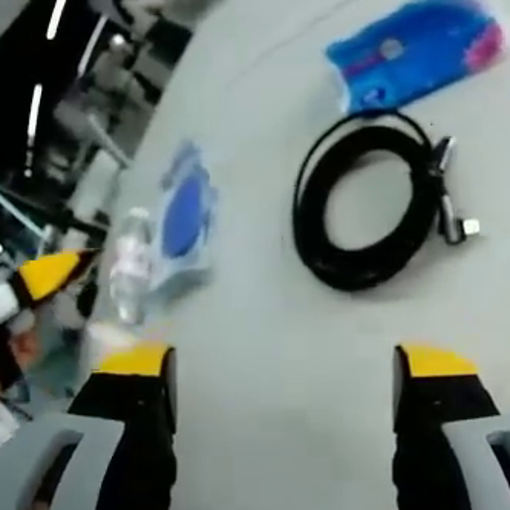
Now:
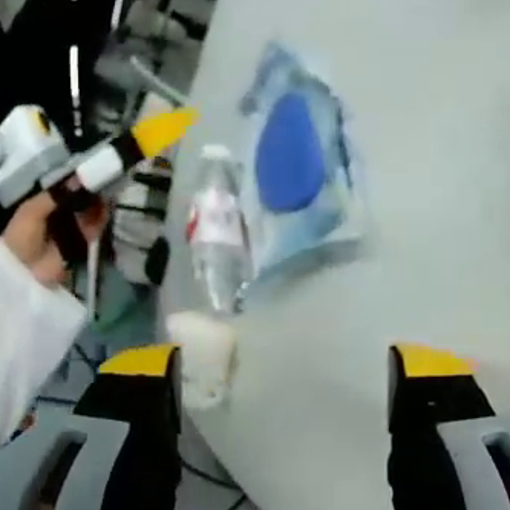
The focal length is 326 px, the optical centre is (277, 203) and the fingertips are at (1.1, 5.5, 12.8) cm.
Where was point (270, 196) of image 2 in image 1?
[168, 247]
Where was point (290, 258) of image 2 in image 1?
[168, 281]
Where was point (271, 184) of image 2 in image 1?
[170, 239]
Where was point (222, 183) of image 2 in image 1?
[140, 234]
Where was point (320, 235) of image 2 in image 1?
[187, 268]
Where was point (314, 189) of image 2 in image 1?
[191, 242]
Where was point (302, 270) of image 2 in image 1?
[176, 293]
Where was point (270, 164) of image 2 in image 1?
[172, 225]
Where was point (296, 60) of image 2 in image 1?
[198, 155]
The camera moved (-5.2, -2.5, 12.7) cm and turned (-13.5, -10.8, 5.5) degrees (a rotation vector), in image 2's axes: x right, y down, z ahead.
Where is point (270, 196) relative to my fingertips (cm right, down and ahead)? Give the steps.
Same point in image 1: (168, 247)
Lens distortion: too large to triangulate
Depth by eye ≈ 26.9 cm
Right of the camera = (x - centre x) · depth / focal length = (270 - 277) · 26.9 / 326 = -0.6 cm
Down from the camera = (y - centre y) · depth / focal length = (196 - 203) · 26.9 / 326 = -0.6 cm
From the fingertips = (right, down, depth) - fingertips = (-0.6, -0.6, 26.9) - (1.1, 5.5, 12.8) = (-1.7, -6.1, 14.1) cm
Between the fingers? no
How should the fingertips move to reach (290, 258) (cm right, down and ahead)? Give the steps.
Same point in image 1: (168, 281)
Lens distortion: too large to triangulate
Depth by eye ≈ 20.5 cm
Right of the camera = (x - centre x) · depth / focal length = (290 - 277) · 20.5 / 326 = 0.8 cm
Down from the camera = (y - centre y) · depth / focal length = (258 - 203) · 20.5 / 326 = 3.5 cm
From the fingertips = (right, down, depth) - fingertips = (0.8, 3.5, 20.5) - (1.1, 5.5, 12.8) = (-0.3, -2.0, 7.7) cm
Between the fingers? no
